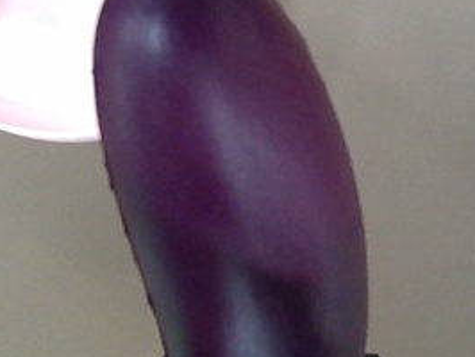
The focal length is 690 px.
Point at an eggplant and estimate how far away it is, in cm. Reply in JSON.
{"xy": [224, 141], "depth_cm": 10.5}
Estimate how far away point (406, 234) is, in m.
0.344
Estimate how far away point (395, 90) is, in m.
0.318
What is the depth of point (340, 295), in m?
0.124
